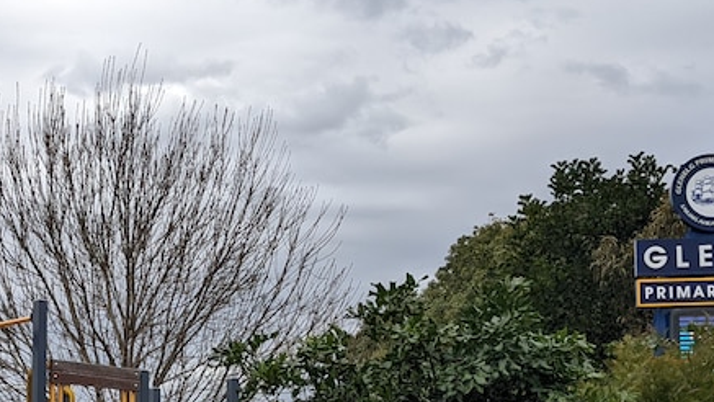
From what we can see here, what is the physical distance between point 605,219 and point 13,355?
1599 cm

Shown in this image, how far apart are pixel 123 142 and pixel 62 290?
2.07m

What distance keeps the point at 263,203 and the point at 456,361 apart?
39.6ft

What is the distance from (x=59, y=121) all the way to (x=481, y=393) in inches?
483

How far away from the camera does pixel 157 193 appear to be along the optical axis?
19.2 metres

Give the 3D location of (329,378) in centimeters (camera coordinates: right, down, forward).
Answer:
(-15, 99, 833)

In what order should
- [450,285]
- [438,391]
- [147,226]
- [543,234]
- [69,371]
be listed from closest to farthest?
1. [438,391]
2. [69,371]
3. [147,226]
4. [543,234]
5. [450,285]

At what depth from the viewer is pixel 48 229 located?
62.7 feet

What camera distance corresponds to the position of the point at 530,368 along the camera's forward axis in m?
7.89

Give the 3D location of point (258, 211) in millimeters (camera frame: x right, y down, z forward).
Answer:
(-1300, 140, 19774)

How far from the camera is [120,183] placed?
19.2 m

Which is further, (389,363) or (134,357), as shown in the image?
(134,357)

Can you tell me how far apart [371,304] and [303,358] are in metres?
0.53

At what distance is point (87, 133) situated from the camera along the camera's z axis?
63.2ft

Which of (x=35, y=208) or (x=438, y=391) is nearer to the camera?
(x=438, y=391)

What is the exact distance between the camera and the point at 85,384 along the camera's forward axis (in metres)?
11.0

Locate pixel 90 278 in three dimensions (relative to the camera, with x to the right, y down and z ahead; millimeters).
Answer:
(-3438, 1001, 19111)

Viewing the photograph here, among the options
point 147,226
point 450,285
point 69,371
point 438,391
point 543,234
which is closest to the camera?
point 438,391

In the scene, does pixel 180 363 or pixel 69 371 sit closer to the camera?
pixel 69 371

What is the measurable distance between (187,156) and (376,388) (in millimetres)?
11619

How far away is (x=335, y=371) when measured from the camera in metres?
8.33

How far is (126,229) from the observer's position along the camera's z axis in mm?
19084

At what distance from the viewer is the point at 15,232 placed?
19212 mm
